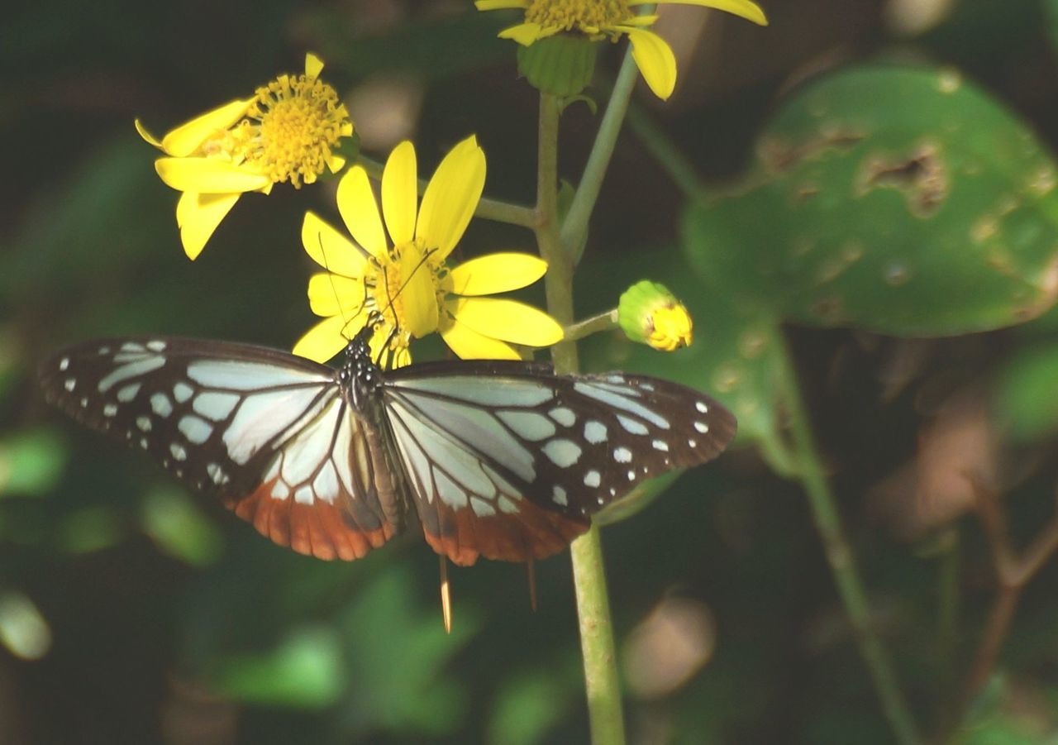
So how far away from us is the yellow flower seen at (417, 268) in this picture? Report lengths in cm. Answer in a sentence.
Seen from the camera, the yellow flower seen at (417, 268) lies at a depth of 25.2 cm.
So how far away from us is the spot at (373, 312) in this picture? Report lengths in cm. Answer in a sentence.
Seen from the camera, the spot at (373, 312) lies at a depth of 26.4 cm.
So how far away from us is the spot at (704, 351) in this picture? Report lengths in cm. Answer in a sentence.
Seen from the camera, the spot at (704, 351) lies at a depth of 30.6 cm.
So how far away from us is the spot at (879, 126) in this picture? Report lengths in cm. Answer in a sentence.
Seen from the camera, the spot at (879, 126) lies at a depth of 30.0 cm.
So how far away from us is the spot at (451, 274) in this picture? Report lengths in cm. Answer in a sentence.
Seen from the camera, the spot at (451, 274) lies at a depth of 25.4 cm.
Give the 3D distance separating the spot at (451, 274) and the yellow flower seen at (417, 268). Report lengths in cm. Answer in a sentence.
A straight line from the spot at (451, 274) to the yellow flower seen at (417, 268) would be 0.5 cm long.
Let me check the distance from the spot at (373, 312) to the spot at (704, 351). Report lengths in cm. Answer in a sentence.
The Euclidean distance from the spot at (373, 312) to the spot at (704, 351) measures 6.7 cm.
